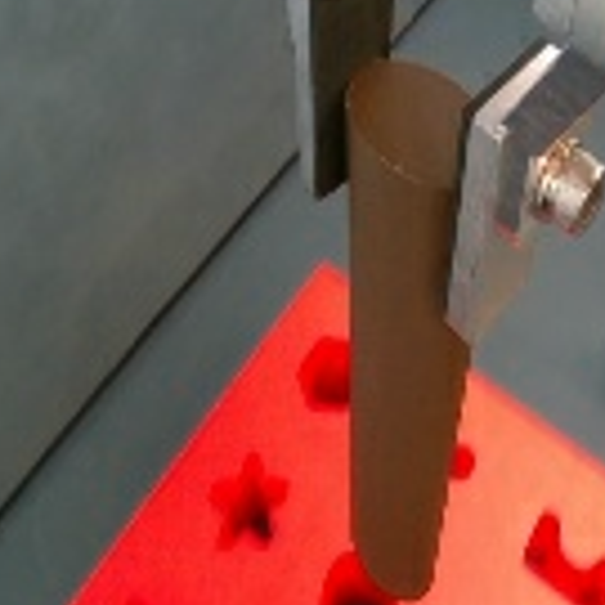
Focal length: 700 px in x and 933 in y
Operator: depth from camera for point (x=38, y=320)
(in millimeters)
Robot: About 417 millimeters
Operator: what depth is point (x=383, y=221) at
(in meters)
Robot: About 0.149 meters
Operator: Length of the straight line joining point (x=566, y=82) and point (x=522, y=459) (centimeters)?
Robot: About 25.6 centimeters
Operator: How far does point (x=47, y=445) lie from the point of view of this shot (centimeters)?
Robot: About 41.7 centimeters
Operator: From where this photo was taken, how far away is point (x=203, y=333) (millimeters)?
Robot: About 459 millimeters
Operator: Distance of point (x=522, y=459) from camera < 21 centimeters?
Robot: No
